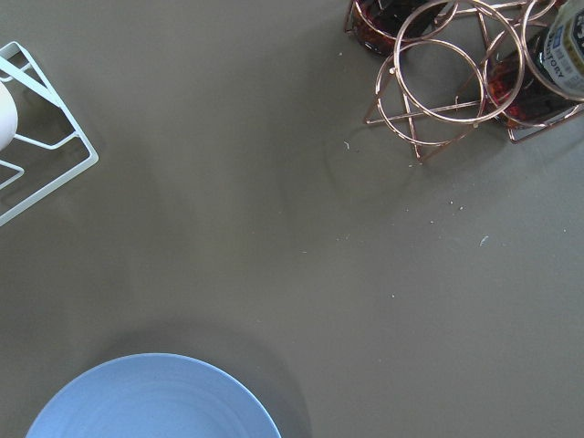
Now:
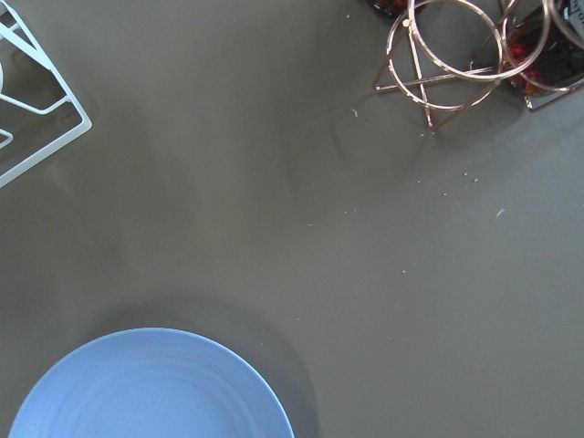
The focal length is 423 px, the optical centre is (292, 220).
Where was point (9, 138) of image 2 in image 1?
[20, 172]
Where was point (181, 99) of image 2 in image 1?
[182, 134]
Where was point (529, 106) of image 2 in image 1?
[512, 138]
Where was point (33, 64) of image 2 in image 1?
[43, 102]
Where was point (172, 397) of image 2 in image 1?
[172, 419]
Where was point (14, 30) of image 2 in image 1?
[25, 70]
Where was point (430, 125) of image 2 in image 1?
[418, 157]
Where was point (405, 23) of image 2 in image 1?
[391, 71]
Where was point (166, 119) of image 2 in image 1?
[168, 152]
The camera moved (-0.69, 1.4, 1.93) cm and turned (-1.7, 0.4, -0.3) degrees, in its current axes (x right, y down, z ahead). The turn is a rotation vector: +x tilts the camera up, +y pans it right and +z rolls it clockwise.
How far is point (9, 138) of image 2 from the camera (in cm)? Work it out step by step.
In image 1: (20, 172)
Lens distortion: small
Without the rotation = (20, 172) rotated by (1.7, -0.4, 0.3) degrees = (15, 158)
Shift in y = 158 − 138 = 20 px
Pixels from centre = 158 − 220 = -62 px
Depth = (focal length × move down − pixels from centre × move ahead) / shift = (423 × 1.4 − (-62) × 1.93) / 20 = (592.2 − (-119.66)) / 20 = 711.86 / 20 = 35.6 cm
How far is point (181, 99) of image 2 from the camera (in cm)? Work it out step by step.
In image 1: (182, 134)
Lens distortion: small
Without the rotation = (182, 134) rotated by (1.7, -0.4, 0.3) degrees = (179, 120)
Shift in y = 120 − 99 = 21 px
Pixels from centre = 120 − 220 = -100 px
Depth = (focal length × move down − pixels from centre × move ahead) / shift = (423 × 1.4 − (-100) × 1.93) / 21 = (592.2 − (-193)) / 21 = 785.2 / 21 = 37.4 cm
